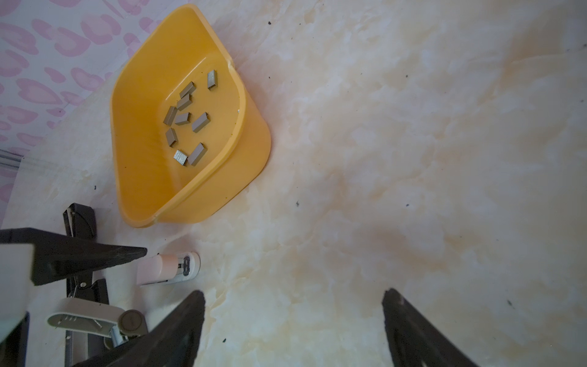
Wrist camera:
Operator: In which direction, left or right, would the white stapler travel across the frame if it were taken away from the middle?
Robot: Left
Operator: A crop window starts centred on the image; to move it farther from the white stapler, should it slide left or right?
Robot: Right
